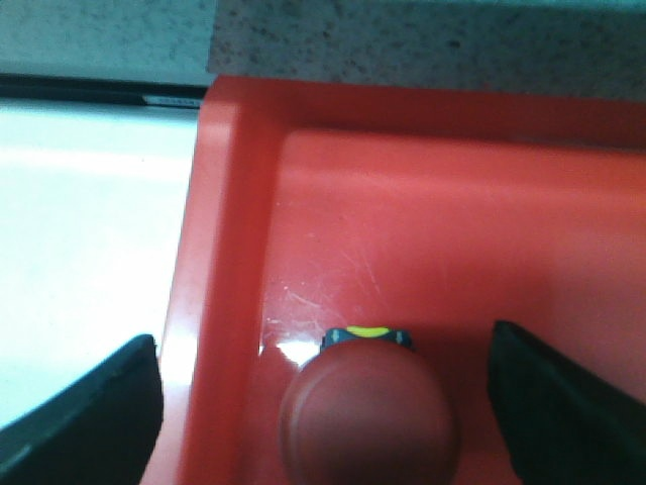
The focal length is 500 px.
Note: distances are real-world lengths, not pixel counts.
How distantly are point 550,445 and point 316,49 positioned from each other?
10.1 cm

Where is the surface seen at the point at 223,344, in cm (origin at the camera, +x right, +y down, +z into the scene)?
(-3.2, 3.8, 16.6)

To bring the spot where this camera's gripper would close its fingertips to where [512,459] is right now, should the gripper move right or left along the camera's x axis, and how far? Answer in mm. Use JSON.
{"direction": "right", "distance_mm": 38}

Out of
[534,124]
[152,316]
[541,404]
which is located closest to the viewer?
[541,404]

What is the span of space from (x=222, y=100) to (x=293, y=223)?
5.2cm

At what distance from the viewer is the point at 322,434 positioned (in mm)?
101

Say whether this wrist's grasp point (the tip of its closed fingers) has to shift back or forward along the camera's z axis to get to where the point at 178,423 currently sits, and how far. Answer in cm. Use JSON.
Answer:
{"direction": "forward", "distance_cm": 3.4}

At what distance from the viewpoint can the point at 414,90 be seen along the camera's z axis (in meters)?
0.15

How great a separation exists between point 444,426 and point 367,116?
0.11 meters

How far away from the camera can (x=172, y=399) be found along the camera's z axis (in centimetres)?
15.2

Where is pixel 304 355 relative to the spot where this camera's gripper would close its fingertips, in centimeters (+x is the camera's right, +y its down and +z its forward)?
(-0.9, 1.3, 6.3)

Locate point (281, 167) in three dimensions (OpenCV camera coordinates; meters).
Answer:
(-0.015, -0.025, 0.193)

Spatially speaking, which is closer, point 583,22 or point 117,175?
point 583,22

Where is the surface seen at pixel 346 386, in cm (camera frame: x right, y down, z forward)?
(0.6, 3.2, 10.3)

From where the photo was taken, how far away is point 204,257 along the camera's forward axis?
161 mm

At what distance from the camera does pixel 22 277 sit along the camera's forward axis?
19.5cm

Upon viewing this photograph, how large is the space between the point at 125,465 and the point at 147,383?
0.63 inches

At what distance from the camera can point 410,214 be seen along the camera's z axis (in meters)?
0.18

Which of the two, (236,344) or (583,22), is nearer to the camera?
(583,22)

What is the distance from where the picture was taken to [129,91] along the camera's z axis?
0.656 feet

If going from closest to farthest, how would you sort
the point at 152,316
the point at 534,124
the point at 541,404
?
the point at 541,404, the point at 534,124, the point at 152,316

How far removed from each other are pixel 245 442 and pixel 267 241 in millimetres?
71

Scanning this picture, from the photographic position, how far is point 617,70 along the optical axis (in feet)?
0.39

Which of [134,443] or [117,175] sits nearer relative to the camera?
[134,443]

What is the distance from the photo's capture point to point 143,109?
20.3 cm

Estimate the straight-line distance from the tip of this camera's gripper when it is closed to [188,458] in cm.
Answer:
6.6

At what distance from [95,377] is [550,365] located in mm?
83
